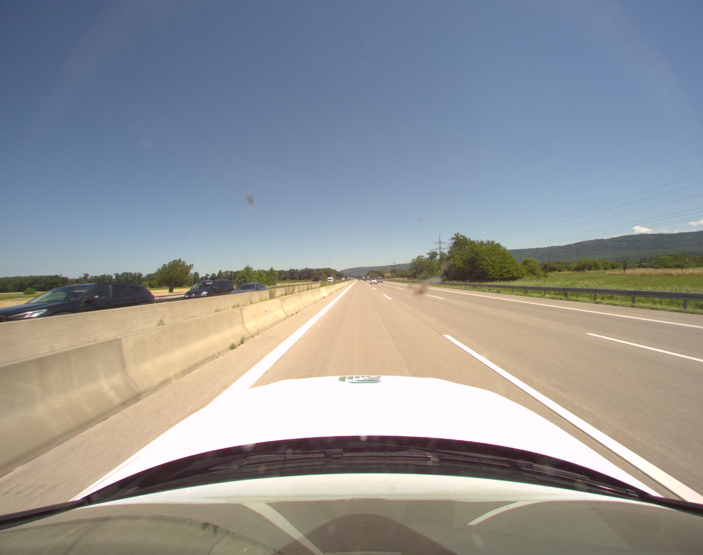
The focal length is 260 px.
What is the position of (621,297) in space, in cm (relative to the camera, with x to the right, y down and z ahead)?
(1659, 136, 1649)

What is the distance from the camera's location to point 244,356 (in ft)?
17.1

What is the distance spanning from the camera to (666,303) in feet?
45.2

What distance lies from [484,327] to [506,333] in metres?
0.86

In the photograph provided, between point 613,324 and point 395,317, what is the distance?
6.60 meters

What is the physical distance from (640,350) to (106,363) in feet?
28.9

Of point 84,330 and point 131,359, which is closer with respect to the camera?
point 131,359

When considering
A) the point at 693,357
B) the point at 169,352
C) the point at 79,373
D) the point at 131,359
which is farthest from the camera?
the point at 693,357

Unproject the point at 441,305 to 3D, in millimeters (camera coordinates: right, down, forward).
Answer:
(4564, 1554, 14116)

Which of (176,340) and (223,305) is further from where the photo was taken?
(223,305)

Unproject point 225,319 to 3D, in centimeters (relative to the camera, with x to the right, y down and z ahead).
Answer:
(-303, 100, 608)

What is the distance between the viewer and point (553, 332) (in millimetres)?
6899

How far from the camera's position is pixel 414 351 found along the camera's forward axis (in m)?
5.38

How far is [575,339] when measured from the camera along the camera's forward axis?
20.2 ft

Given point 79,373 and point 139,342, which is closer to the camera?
point 79,373

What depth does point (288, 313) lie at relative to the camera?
1063 cm

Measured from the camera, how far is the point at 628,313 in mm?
10111

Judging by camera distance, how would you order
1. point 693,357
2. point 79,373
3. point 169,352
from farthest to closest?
point 693,357 > point 169,352 > point 79,373

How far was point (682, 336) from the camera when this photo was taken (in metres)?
6.30

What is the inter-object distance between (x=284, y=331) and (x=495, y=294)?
755 inches

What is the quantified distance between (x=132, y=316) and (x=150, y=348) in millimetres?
3152

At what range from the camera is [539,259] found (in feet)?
218

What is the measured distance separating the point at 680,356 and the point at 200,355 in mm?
8716
